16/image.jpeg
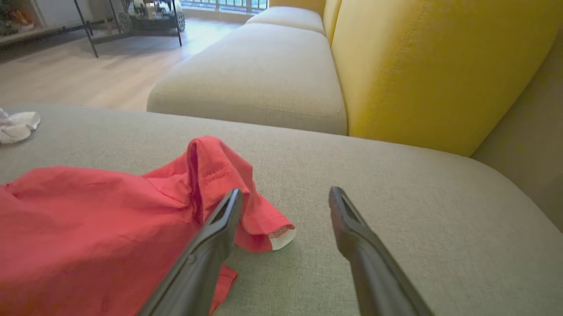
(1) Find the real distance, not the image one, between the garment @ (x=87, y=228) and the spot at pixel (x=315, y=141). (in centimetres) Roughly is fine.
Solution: roughly 30 centimetres
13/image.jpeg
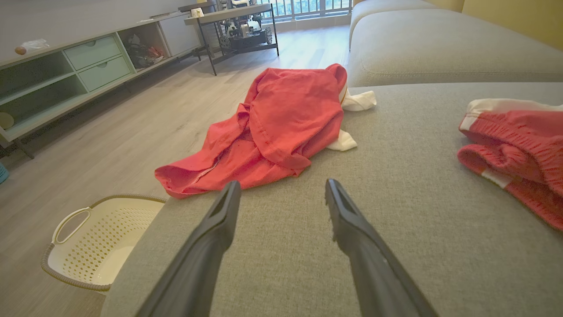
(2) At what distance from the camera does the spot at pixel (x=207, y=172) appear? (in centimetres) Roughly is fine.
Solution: roughly 29 centimetres
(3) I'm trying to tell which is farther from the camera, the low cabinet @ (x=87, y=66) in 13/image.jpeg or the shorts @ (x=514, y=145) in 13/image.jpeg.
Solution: the low cabinet
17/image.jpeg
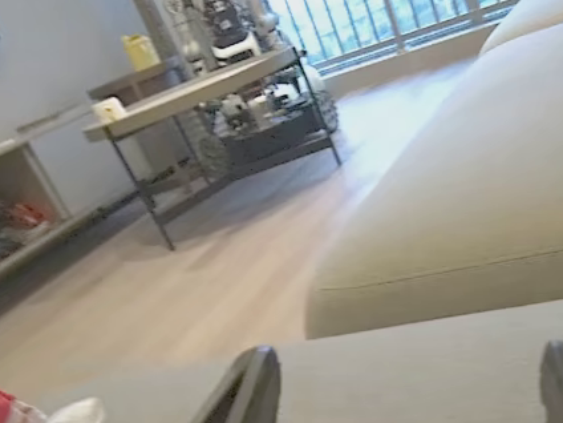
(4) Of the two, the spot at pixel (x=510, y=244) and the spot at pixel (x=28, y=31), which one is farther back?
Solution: the spot at pixel (x=28, y=31)
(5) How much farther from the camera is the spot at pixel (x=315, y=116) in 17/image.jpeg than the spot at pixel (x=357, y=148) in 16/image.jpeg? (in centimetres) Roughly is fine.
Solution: 235 centimetres
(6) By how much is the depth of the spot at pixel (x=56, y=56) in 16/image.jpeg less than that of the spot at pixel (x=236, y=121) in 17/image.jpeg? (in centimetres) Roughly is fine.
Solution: 139 centimetres
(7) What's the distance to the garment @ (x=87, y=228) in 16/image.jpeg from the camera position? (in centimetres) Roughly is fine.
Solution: roughly 16 centimetres
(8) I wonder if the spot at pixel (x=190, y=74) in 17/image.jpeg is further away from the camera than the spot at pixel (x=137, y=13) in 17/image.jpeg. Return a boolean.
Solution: false
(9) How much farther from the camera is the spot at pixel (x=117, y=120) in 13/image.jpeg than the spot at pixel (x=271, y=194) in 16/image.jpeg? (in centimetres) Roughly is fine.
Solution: 119 centimetres
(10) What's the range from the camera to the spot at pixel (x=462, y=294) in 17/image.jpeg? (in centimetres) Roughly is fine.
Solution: roughly 60 centimetres
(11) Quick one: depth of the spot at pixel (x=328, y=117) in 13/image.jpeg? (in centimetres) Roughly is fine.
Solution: roughly 26 centimetres
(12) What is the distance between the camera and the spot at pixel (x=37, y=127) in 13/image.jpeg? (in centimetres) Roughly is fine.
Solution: roughly 134 centimetres
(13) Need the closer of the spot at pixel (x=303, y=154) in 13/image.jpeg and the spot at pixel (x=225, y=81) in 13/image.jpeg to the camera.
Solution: the spot at pixel (x=303, y=154) in 13/image.jpeg
